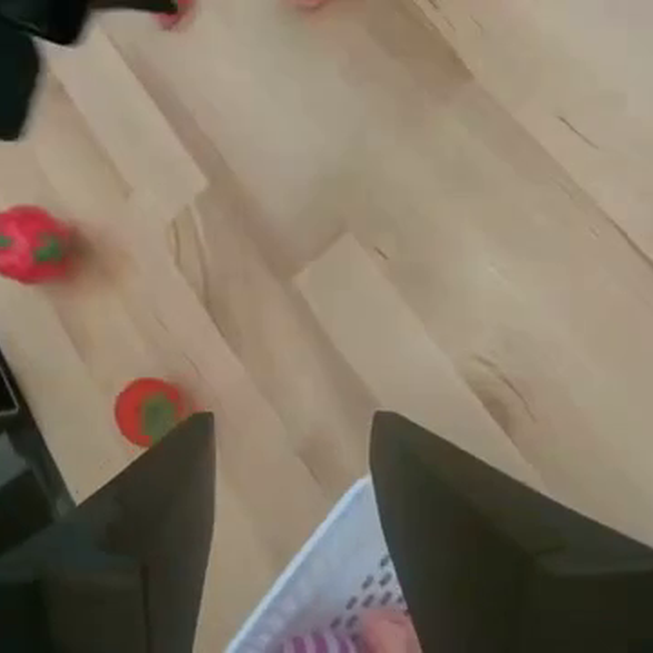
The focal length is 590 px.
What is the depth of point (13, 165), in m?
0.426
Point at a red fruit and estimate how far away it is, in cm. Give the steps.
Location: (26, 236)
Opposite edges: (29, 207), (29, 282)
Apparent size = 282 − 207 = 75 px
True size ≈ 4.6 cm
Depth = focal length × true size / apparent size = 590 × 4.6 / 75 = 36.2 cm
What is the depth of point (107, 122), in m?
0.390
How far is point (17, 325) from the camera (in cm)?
41.5
